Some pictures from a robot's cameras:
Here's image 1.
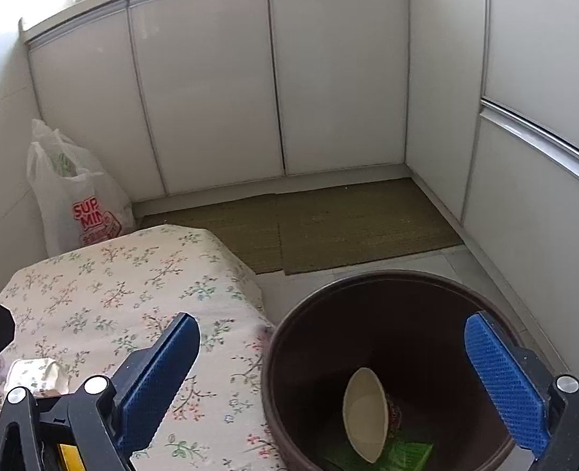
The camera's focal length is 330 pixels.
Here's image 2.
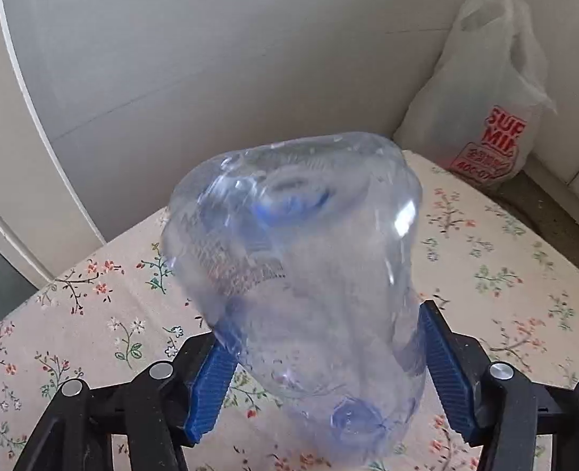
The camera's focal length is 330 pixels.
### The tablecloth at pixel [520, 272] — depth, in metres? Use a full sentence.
The tablecloth at pixel [520, 272] appears at a camera distance of 0.262 m.

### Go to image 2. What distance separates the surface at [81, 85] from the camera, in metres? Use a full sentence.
The surface at [81, 85] appears at a camera distance of 0.255 m.

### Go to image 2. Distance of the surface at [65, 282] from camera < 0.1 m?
No

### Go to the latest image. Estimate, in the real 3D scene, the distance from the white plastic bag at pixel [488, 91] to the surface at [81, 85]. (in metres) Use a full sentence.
Taking depth into account, the white plastic bag at pixel [488, 91] and the surface at [81, 85] are 0.645 m apart.

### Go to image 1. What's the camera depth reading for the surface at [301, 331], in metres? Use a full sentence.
The surface at [301, 331] lies at roughly 0.343 m from the camera.

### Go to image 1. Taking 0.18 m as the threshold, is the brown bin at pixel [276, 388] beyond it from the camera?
Yes

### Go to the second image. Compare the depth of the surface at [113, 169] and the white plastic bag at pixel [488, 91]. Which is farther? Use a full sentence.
Depth comparison of the surface at [113, 169] and the white plastic bag at pixel [488, 91]: the farther is the white plastic bag at pixel [488, 91].

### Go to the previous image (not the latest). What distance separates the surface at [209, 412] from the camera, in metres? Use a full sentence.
The surface at [209, 412] appears at a camera distance of 0.283 m.

